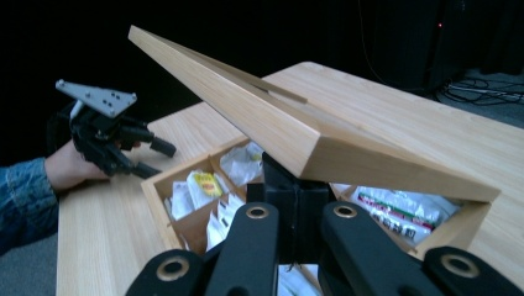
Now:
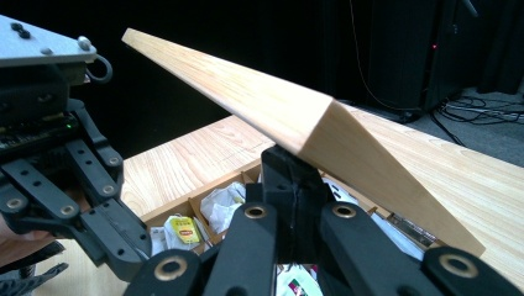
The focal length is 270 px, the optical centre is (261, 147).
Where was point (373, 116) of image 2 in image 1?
[382, 87]
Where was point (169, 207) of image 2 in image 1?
[190, 164]
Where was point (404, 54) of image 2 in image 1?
[409, 33]
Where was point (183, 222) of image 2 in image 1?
[204, 177]
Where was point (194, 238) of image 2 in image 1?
[216, 192]
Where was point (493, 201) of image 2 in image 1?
[503, 162]
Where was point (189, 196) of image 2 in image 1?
[209, 154]
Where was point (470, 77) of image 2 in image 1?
[474, 57]
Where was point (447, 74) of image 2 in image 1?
[452, 54]
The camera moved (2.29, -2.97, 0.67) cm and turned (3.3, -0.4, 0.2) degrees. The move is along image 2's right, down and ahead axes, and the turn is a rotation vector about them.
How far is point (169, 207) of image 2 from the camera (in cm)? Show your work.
Same point in image 1: (190, 164)
Lens distortion: small
Without the rotation = (190, 164) rotated by (-3.3, 0.4, -0.2) degrees = (192, 180)
Parallax in y = 180 - 207 = -27 px
Pixels from centre = 180 - 147 = 33 px
Depth = (focal length * move down - pixels from centre * move ahead) / parallax = (270 * (-2.97) - 33 * 0.67) / (-27) = (-801.9 - 22.11) / (-27) = -824.01 / (-27) = 30.5 cm
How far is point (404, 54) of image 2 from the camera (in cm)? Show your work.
Same point in image 1: (409, 33)
Lens distortion: small
Without the rotation = (409, 33) rotated by (-3.3, 0.4, -0.2) degrees = (408, 50)
Parallax in x = 408 - 404 = 4 px, too small to triangulate
Depth ~ 149.2 cm
